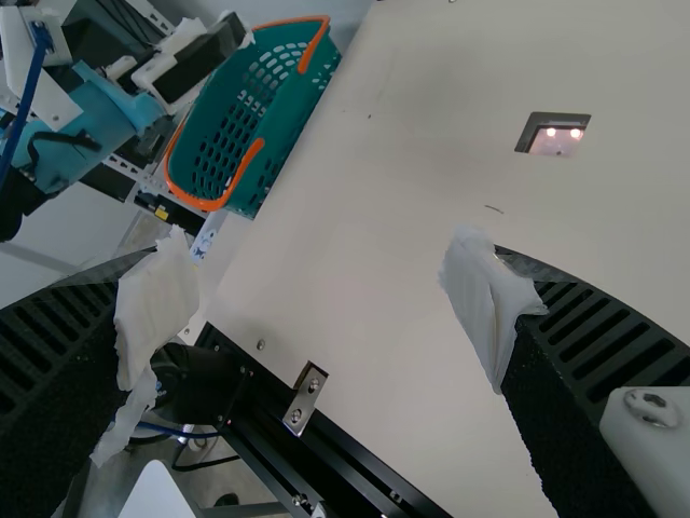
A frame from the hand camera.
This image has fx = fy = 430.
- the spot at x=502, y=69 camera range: 50.6 centimeters
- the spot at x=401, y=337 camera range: 45.4 centimeters
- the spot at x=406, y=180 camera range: 52.9 centimeters
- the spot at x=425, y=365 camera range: 42.7 centimeters
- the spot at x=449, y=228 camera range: 46.8 centimeters
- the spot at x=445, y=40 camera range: 58.1 centimeters
